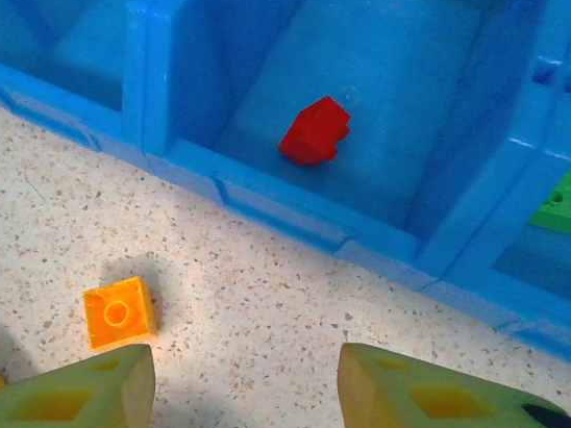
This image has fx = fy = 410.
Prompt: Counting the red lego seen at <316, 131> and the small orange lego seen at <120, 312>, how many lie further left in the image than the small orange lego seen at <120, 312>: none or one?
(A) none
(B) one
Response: A

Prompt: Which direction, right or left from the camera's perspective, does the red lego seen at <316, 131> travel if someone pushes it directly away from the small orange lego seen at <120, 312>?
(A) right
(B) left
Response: A

